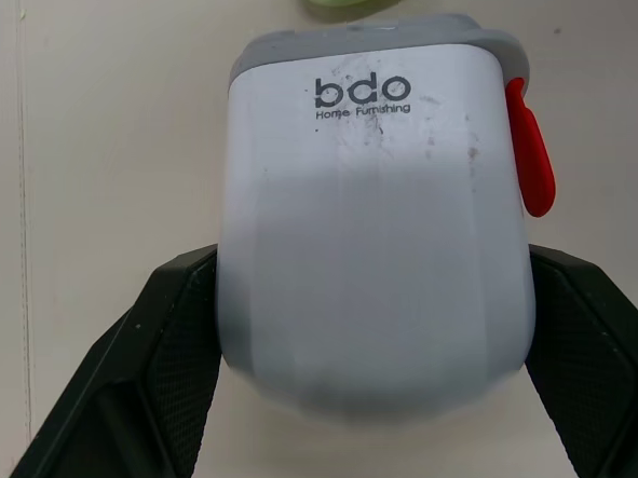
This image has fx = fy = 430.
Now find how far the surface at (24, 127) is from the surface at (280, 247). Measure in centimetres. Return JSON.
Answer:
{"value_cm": 18.0}
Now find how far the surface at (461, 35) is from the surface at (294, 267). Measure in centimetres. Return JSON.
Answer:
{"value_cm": 5.9}
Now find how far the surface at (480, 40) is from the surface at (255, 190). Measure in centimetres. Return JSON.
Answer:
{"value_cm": 5.6}
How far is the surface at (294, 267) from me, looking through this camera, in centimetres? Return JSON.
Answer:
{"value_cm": 7.7}
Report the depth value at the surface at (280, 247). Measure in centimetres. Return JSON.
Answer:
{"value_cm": 7.9}
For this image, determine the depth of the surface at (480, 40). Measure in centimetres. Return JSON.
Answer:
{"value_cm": 8.6}
